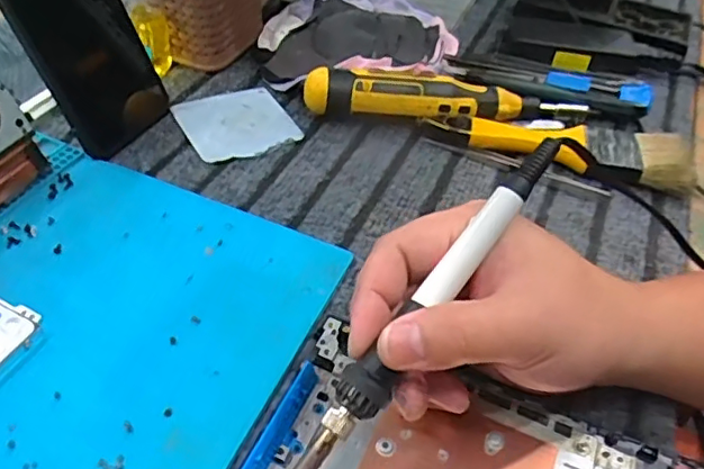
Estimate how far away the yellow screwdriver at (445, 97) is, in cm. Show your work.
Opposite edges: (301, 96), (585, 106)
Real size across the line of sight ~ 21.2 cm
Apparent size = sqrt((585 - 301)**2 + (106 - 96)**2) = 284 px
Focal length ~ 630 px
Depth = focal length * real size / apparent size = 630 * 21.2 / 284 = 47.0 cm
